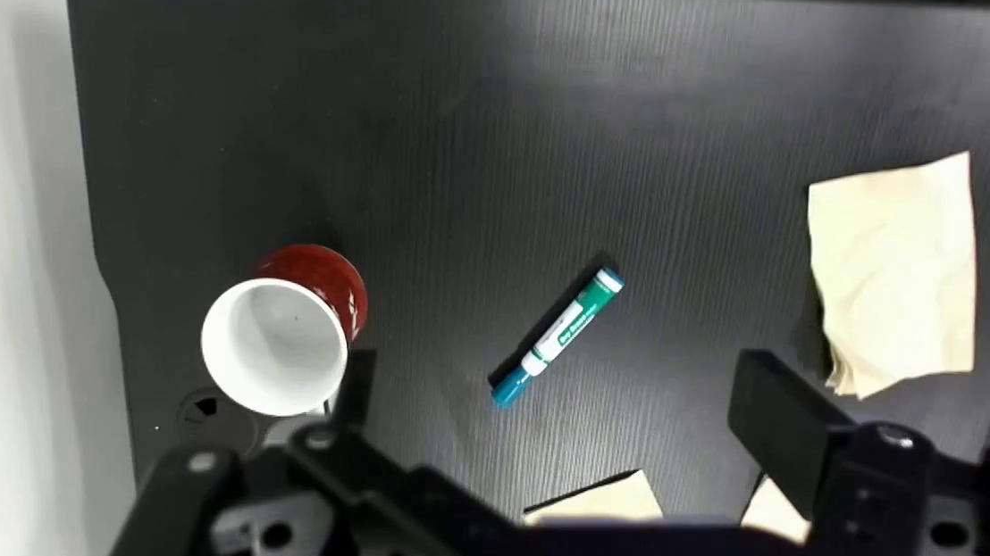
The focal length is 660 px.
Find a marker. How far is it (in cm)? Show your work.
Location: (606, 283)
Edge pixels: (495, 401), (615, 274)
Span in the image = √((615 − 495)² + (401 − 274)²) = 175 px
Actual span ≈ 12.9 cm
Distance = focal length × actual span / span in the image = 660 × 12.9 / 175 = 48.7 cm
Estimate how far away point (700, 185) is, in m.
0.450
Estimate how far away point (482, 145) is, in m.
0.450
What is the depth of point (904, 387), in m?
0.491
